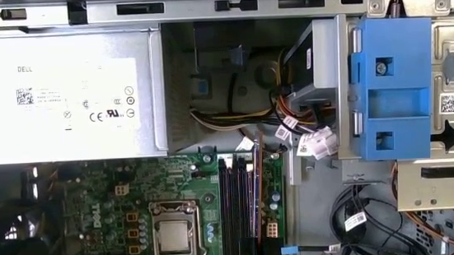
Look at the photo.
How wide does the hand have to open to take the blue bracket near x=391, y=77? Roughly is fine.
0.04m
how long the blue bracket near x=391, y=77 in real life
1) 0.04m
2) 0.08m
2) 0.08m
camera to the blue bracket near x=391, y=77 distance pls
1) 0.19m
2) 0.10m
1) 0.19m
